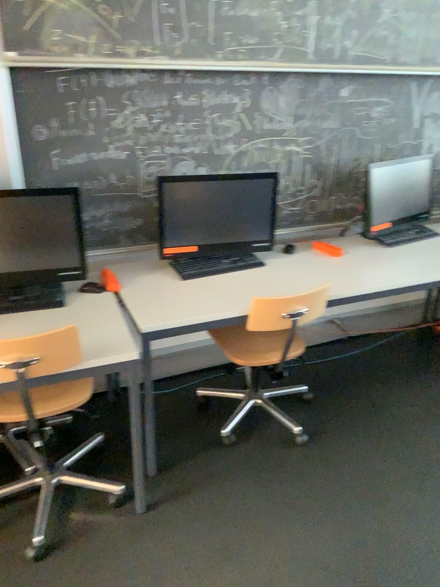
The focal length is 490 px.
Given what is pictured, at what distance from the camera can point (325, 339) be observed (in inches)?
127

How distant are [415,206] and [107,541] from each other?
2323mm

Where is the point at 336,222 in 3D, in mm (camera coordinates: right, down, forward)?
(709, -389, 2934)

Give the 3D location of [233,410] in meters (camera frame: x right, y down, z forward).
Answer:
(0.08, 0.63, 2.51)

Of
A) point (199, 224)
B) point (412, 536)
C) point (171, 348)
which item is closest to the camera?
point (412, 536)

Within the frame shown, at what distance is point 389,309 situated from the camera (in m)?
3.40

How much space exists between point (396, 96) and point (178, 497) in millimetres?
2403

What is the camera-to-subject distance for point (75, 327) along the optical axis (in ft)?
5.74

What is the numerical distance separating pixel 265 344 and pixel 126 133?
46.2 inches

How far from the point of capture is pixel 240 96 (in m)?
2.42

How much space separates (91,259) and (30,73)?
850 millimetres

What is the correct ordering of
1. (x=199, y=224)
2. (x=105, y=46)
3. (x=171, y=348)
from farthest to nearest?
1. (x=171, y=348)
2. (x=199, y=224)
3. (x=105, y=46)

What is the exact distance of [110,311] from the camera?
1.90 metres

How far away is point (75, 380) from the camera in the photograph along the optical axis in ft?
5.62

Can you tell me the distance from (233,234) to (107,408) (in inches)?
43.5

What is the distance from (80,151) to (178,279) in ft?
2.43

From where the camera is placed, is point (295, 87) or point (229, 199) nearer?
point (229, 199)

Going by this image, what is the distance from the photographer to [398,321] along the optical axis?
335 centimetres

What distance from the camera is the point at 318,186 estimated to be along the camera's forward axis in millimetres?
2799

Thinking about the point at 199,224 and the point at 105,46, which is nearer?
the point at 105,46

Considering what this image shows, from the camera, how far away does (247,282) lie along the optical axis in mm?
2230

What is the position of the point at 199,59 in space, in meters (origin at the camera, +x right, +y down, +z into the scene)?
(-0.09, -1.01, 2.17)

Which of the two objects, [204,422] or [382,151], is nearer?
[204,422]
